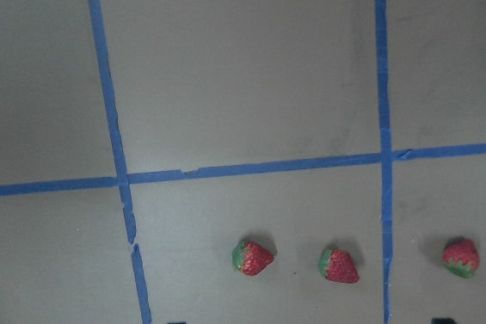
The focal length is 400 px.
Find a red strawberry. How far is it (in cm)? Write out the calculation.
Pixel: (461, 259)
Opposite edges: (455, 244), (468, 276)
Size in the image = √((468 - 455)² + (276 - 244)²) = 35 px
True size ≈ 3.1 cm
Distance = focal length · true size / size in the image = 400 · 3.1 / 35 = 35.4 cm
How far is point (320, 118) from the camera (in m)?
0.36
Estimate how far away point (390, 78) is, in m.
0.35
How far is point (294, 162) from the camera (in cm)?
36.7
